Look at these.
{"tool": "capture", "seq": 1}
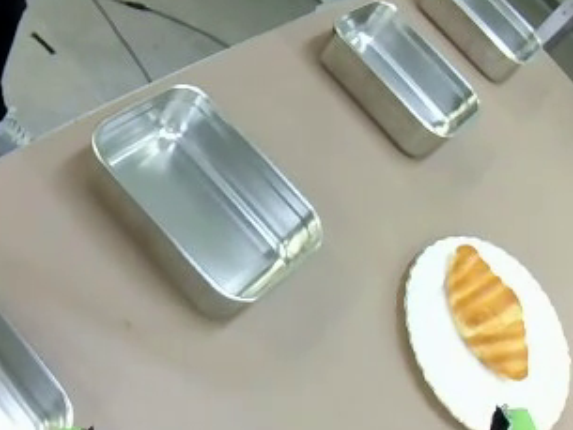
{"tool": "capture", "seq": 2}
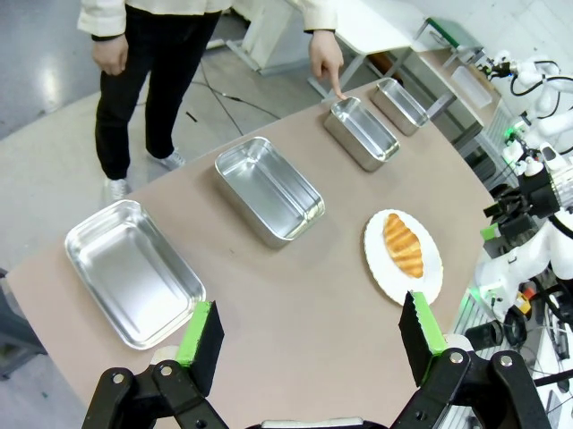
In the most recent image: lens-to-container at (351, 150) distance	735 millimetres
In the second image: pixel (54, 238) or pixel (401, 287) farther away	Pixel (54, 238)
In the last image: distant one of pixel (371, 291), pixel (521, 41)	Pixel (521, 41)
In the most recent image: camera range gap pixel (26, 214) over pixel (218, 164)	511 millimetres
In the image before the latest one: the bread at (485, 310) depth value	654 millimetres
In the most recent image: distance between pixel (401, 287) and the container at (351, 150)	333 millimetres
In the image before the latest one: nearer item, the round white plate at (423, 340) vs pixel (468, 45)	The round white plate at (423, 340)
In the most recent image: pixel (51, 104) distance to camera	1296 millimetres
